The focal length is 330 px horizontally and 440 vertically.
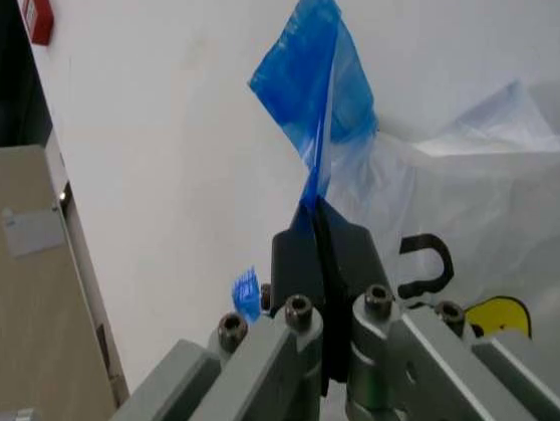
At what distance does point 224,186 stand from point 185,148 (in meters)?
0.111

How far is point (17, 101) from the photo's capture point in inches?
144.44

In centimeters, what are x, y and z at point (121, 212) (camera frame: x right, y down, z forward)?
(-37.2, 0.4, 76.8)

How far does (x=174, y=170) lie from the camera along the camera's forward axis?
63.5cm

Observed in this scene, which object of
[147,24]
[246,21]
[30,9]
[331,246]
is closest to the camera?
[331,246]

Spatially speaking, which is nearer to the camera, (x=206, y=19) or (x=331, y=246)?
(x=331, y=246)

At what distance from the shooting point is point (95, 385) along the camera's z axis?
6.378 ft

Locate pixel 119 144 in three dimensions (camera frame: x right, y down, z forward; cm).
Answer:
(-36.3, -11.3, 74.1)

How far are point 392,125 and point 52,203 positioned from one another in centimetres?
238.2

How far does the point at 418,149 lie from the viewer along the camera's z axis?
33.8 cm

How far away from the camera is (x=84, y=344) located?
1.979 metres

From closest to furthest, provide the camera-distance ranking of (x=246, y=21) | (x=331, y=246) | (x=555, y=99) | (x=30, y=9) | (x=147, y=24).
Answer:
(x=331, y=246) → (x=555, y=99) → (x=246, y=21) → (x=147, y=24) → (x=30, y=9)

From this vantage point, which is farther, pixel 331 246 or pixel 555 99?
pixel 555 99

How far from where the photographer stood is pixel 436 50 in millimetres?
346

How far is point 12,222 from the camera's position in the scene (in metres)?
1.929

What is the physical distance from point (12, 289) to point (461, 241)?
2286mm

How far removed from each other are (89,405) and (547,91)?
2.291m

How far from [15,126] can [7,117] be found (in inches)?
3.93

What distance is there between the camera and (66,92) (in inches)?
34.54

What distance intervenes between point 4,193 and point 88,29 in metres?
1.705

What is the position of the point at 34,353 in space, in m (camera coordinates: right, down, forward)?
(-1.363, 0.594, 1.787)

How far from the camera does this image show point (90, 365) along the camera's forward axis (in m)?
1.964

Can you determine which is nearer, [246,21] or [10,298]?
[246,21]
